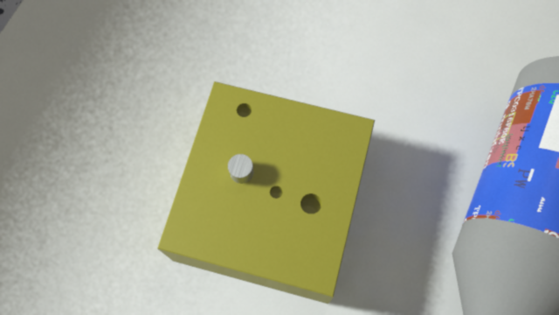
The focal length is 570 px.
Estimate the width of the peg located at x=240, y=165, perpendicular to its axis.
1 centimeter.
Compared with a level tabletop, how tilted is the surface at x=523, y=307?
29 degrees.
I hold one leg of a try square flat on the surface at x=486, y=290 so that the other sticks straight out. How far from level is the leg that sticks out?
41 degrees.
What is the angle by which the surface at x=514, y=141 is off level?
56 degrees.
